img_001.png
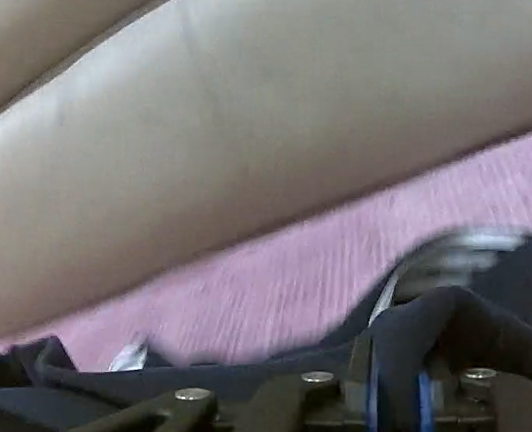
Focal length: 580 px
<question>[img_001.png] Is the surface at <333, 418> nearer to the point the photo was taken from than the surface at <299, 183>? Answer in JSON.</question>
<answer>{"answer": true}</answer>
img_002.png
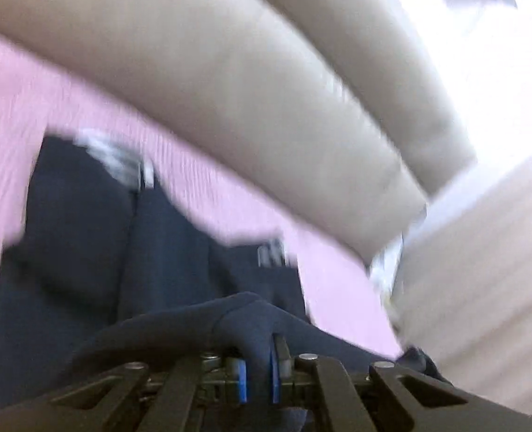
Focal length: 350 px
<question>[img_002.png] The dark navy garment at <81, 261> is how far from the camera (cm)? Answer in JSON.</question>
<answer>{"answer_cm": 31.1}</answer>
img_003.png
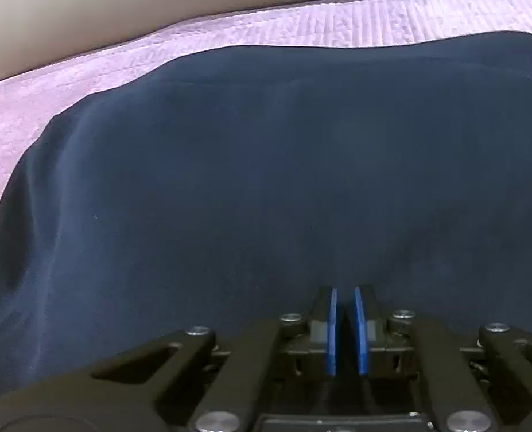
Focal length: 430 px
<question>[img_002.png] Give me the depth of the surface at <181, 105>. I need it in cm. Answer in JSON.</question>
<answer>{"answer_cm": 67.2}</answer>
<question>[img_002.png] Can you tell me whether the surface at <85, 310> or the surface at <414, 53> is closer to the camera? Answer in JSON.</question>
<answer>{"answer": "surface at <85, 310>"}</answer>
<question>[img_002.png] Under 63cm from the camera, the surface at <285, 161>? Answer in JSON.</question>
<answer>{"answer": false}</answer>
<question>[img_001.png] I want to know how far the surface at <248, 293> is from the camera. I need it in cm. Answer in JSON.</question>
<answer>{"answer_cm": 71.5}</answer>
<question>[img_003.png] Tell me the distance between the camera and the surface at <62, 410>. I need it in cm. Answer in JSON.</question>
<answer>{"answer_cm": 5.9}</answer>
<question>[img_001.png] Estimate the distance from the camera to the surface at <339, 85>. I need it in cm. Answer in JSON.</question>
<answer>{"answer_cm": 67.9}</answer>
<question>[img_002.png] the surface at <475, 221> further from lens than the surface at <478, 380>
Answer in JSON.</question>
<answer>{"answer": true}</answer>
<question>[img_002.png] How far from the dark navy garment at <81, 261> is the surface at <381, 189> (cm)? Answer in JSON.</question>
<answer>{"answer_cm": 94.9}</answer>
